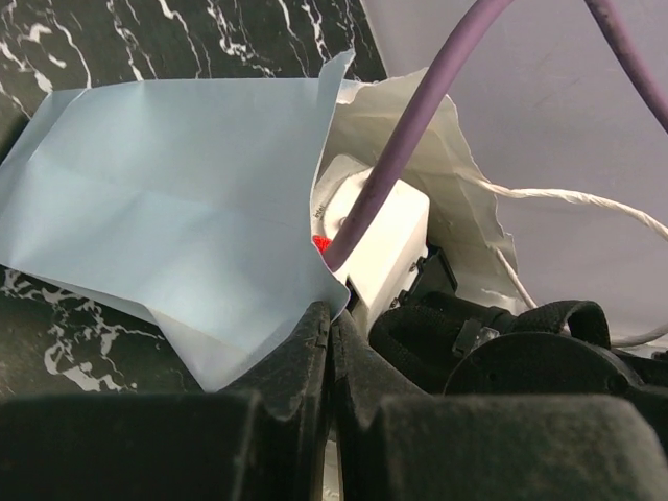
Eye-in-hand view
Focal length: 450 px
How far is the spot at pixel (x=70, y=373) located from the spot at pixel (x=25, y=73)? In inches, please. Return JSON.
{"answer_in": 8.5}

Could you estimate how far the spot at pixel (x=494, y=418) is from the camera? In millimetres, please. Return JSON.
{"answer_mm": 32}

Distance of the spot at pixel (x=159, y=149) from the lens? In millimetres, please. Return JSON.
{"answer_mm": 212}

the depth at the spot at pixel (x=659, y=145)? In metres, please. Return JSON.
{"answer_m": 0.547}

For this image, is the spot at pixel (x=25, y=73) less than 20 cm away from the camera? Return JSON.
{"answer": false}

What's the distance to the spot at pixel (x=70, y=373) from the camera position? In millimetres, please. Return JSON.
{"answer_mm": 334}

